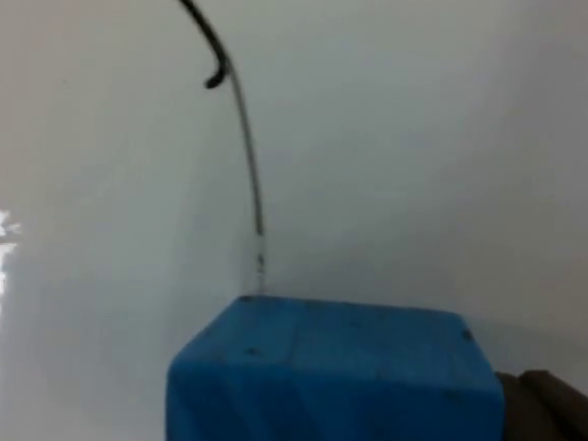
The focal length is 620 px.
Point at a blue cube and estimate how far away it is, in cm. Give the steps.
Position in the image: (292, 387)
Edge pixels: (167, 386), (500, 386)
Apparent size = 500 - 167 = 333 px
True size: about 5.1 cm
Depth = focal length * true size / apparent size = 620 * 5.1 / 333 = 9.5 cm
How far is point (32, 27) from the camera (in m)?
0.150
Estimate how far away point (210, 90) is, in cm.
14.4
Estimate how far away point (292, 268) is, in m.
0.146
